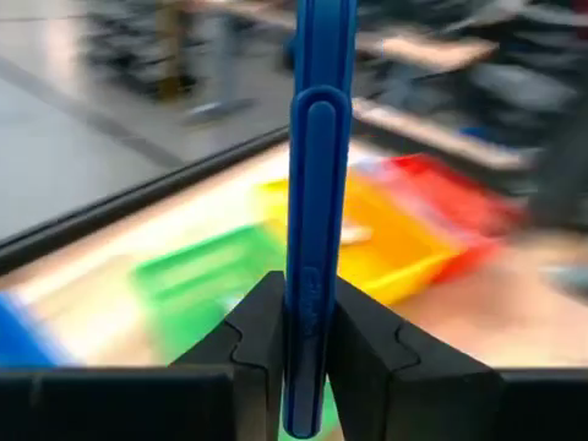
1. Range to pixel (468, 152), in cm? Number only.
65.6
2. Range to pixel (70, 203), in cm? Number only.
170.9
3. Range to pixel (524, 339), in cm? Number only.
35.0
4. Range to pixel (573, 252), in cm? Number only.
48.2
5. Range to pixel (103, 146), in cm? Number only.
218.0
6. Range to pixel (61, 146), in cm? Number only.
209.5
